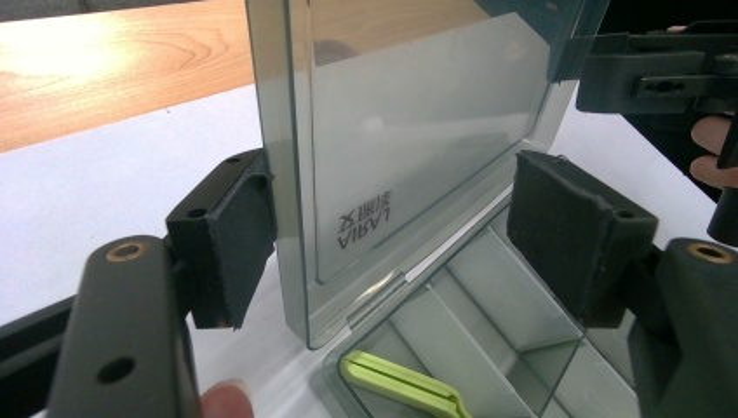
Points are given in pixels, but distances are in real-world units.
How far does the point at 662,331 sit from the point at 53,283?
0.599 ft

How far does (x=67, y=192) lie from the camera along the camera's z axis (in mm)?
155

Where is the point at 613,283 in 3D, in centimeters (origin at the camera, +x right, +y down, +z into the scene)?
(4.7, 1.4, 7.2)

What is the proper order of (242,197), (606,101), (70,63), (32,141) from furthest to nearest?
(70,63) → (32,141) → (606,101) → (242,197)

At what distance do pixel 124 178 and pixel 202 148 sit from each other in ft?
0.124

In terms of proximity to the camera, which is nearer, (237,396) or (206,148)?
(237,396)

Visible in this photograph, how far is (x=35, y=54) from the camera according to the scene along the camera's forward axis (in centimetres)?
20.3

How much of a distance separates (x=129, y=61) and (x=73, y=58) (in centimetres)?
2.7

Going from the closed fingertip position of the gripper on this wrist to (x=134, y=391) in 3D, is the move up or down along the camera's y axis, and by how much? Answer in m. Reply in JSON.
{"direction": "down", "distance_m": 0.025}

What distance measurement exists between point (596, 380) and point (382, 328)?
0.337ft

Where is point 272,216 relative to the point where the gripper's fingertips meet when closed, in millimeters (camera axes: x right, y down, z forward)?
(-30, 7, -9)

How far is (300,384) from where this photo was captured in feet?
0.502

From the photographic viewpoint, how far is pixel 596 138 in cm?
35.5

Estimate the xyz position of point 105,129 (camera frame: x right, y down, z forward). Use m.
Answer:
(-0.123, -0.037, 0.175)

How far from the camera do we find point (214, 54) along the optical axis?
0.252 m

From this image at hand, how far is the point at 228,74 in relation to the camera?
248mm

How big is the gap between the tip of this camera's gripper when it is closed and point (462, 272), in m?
0.113

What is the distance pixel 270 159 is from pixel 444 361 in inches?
4.55

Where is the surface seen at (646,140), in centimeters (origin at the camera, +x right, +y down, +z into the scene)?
(29.4, -7.3, 39.8)

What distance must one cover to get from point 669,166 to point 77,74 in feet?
1.651

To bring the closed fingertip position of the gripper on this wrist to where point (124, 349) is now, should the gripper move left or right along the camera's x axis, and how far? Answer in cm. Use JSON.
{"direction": "left", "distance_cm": 3.6}

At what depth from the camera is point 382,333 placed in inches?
6.91

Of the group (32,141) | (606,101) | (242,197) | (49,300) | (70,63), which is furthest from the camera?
(70,63)

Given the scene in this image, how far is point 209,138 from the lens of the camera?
19.4cm

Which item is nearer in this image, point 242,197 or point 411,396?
point 242,197

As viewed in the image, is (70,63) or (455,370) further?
(70,63)

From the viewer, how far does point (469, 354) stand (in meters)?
0.148
